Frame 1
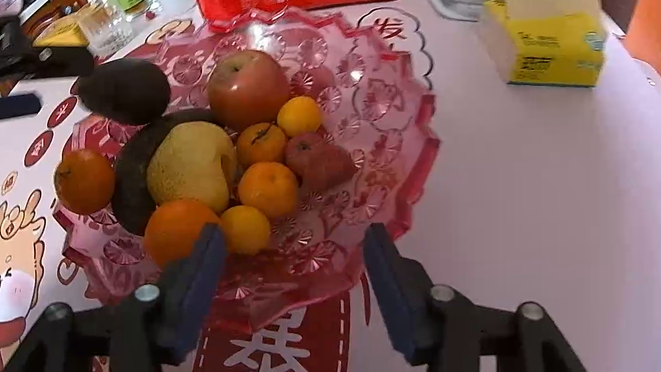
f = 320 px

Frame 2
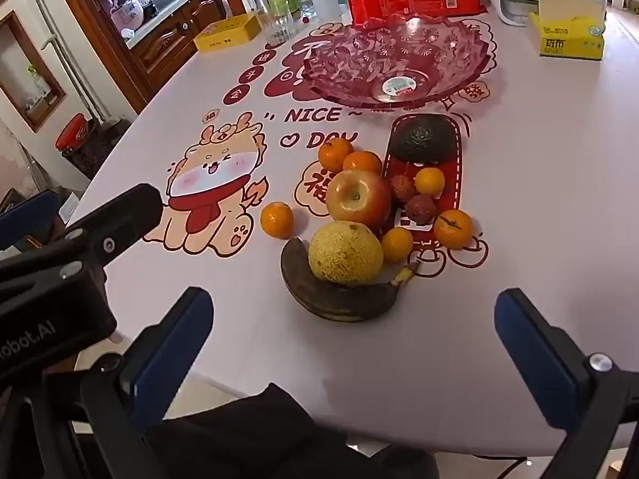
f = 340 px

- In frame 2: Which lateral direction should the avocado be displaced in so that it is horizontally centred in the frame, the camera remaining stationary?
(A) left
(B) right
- (A)
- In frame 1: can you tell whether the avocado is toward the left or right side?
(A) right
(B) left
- (B)
